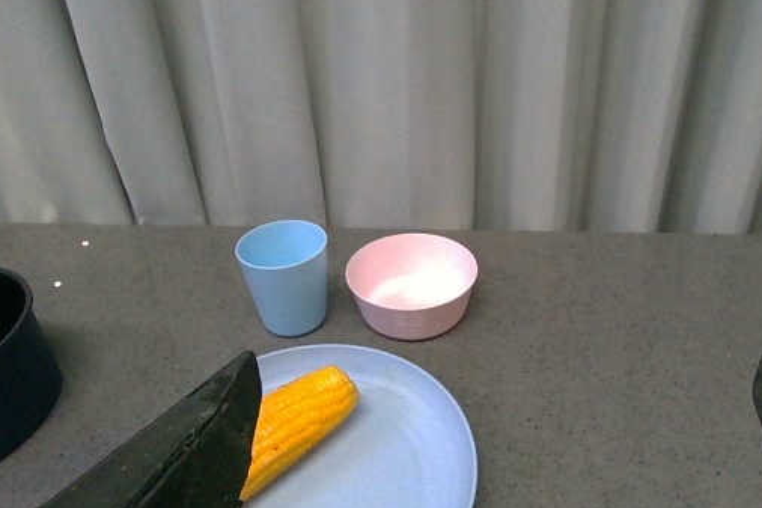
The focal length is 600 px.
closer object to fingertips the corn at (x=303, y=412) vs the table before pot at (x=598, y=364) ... The corn.
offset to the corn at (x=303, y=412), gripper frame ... 10.4 cm to the left / 23.5 cm down / 21.0 cm forward.
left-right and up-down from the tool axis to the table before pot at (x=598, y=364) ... 11.8 cm to the right / 27.6 cm down.
